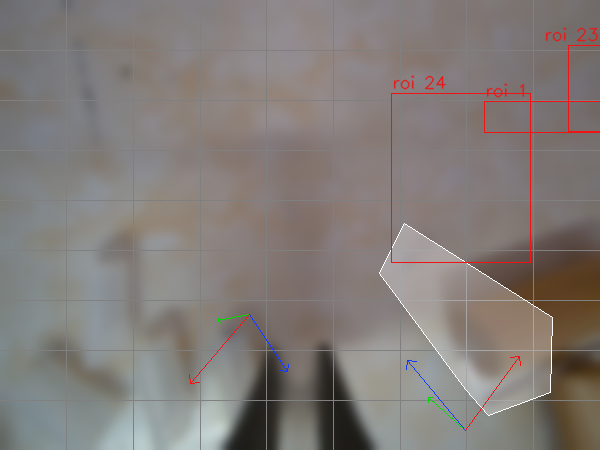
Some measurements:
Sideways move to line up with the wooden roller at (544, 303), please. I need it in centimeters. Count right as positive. 11.0
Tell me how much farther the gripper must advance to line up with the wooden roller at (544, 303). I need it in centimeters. 2.4
